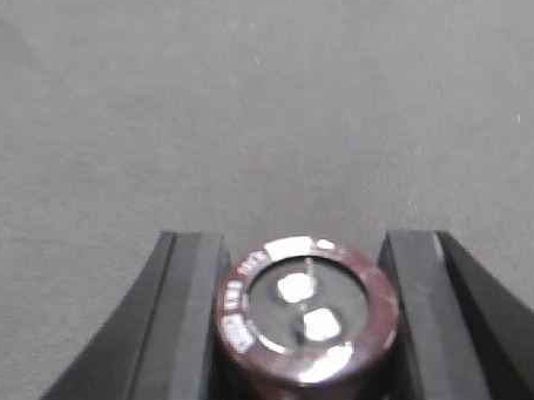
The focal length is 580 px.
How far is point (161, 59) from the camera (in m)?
0.500
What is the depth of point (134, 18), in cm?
53.3
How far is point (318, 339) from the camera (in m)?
0.087
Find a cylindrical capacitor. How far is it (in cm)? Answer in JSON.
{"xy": [308, 306], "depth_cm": 9.1}
